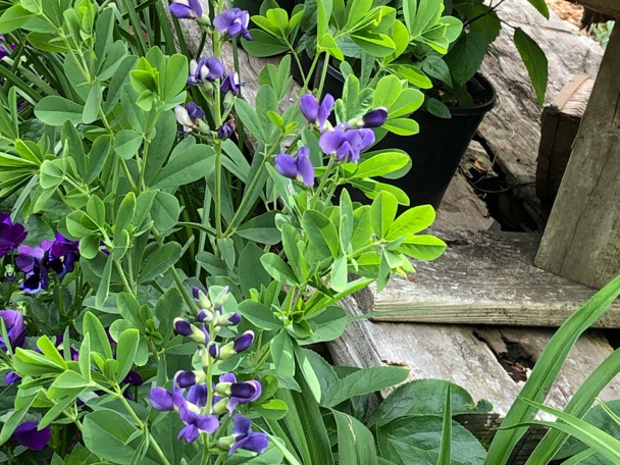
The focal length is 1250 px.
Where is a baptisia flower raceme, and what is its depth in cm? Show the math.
Position in the image: (211, 385)
Endpoints: (203, 292), (219, 451)
Size in the image = √((219 − 203)² + (451 − 292)²) = 160 px
True size ≈ 13.6 cm
Distance = focal length × true size ÷ size in the image = 1250 × 13.6 ÷ 160 = 106.2 cm
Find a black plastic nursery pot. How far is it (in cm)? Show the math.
Position in the image: (433, 140)
Endpoints: (378, 148), (495, 103)
Size in the image = √((495 − 378)² + (148 − 103)²) = 125 px
True size ≈ 15.6 cm
Distance = focal length × true size ÷ size in the image = 1250 × 15.6 ÷ 125 = 156.0 cm
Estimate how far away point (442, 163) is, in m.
1.57
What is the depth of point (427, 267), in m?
1.53
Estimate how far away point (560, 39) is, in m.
2.18
